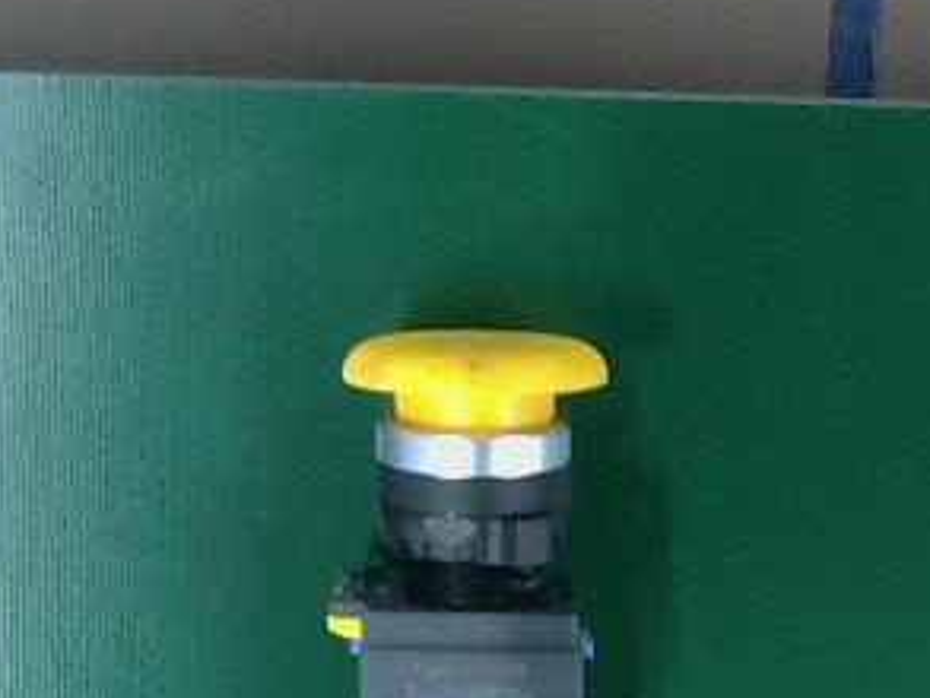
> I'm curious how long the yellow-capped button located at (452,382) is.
Approx. 3.9 cm.
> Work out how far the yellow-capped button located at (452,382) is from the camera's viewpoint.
Approx. 21.4 cm.
